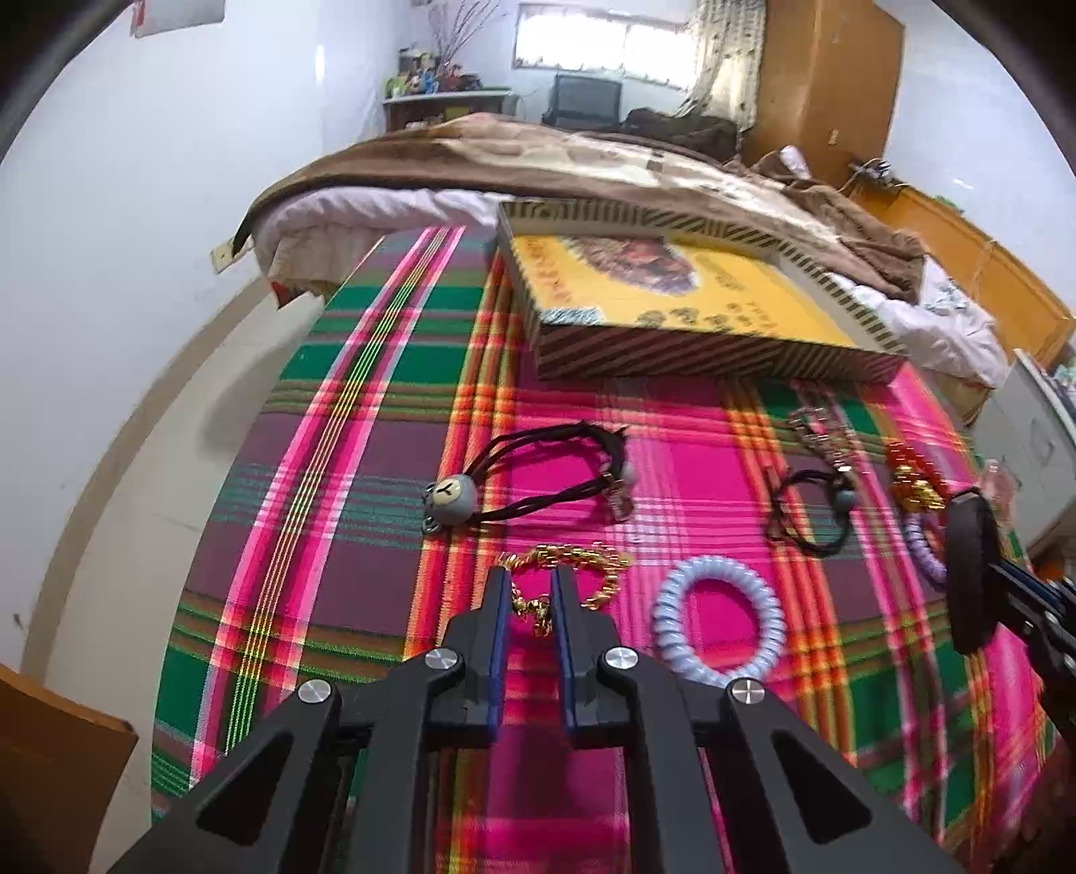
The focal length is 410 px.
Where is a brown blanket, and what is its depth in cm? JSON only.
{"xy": [483, 152], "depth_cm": 71.3}
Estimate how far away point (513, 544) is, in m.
0.153
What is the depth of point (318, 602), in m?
0.130
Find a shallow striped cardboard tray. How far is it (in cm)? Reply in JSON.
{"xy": [569, 344], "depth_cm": 19.4}
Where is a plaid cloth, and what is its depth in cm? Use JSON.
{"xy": [315, 575], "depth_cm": 13.6}
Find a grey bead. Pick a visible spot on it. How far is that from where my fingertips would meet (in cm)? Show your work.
Where the fingertips would meet: at (532, 578), depth ≈ 13.1 cm
Grey bead: at (454, 499), depth ≈ 14.8 cm
Ahead = object depth − fingertip depth = 14.8 − 13.1 = 1.7 cm
Right of the fingertips ≈ -2.8 cm
Down from the fingertips ≈ -2.4 cm
Distance = √(ahead² + right² + down²) = √(1.7² + (-2.8)² + (-2.4)²) = 4.1 cm
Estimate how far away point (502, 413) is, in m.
0.195
